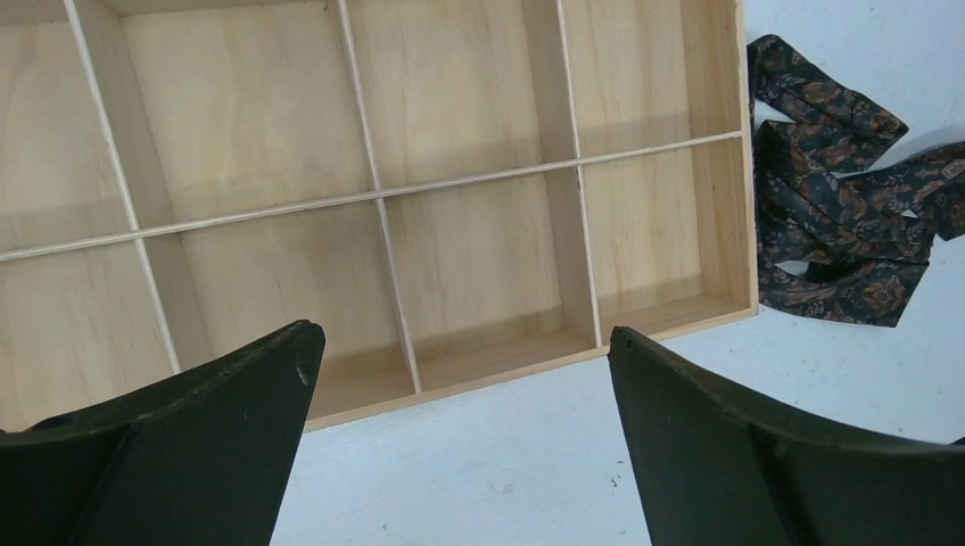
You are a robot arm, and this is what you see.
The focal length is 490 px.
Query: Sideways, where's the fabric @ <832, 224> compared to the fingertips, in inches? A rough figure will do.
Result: Right 9 inches
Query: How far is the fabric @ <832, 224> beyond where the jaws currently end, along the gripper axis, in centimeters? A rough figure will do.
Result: 15 centimeters
